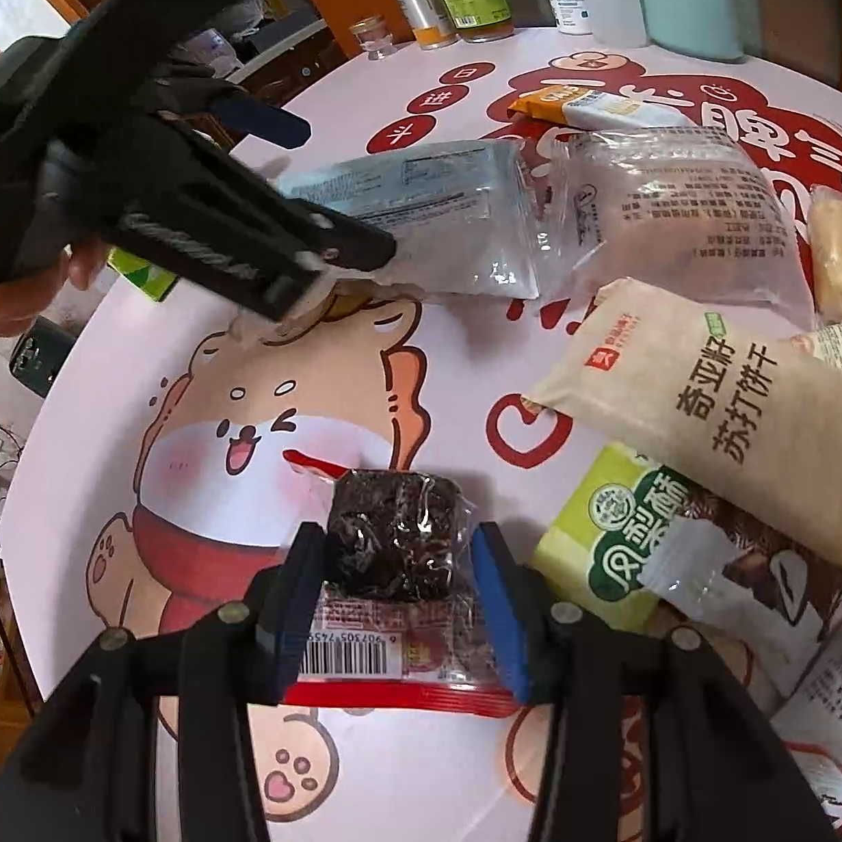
Does the dark brown snack at pixel 398,525 surpass 1.7 cm in width?
Answer:
Yep
Along the viewing direction, how far away is the beige packet at pixel 756,420?
Answer:
8.0 cm
please estimate depth for the green packet at pixel 592,556
Answer:
10.0 cm
Distance from the beige packet at pixel 756,420 to the green packet at pixel 592,556?
Answer:
5.9 cm
